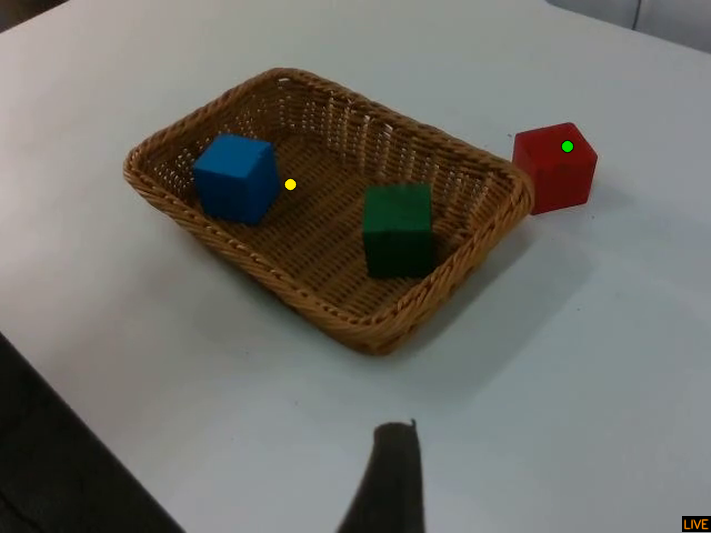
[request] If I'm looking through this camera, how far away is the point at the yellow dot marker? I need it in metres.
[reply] 0.592m
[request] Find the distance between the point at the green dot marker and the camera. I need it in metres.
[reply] 0.533m
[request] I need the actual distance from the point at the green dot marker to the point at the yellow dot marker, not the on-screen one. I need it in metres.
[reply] 0.231m
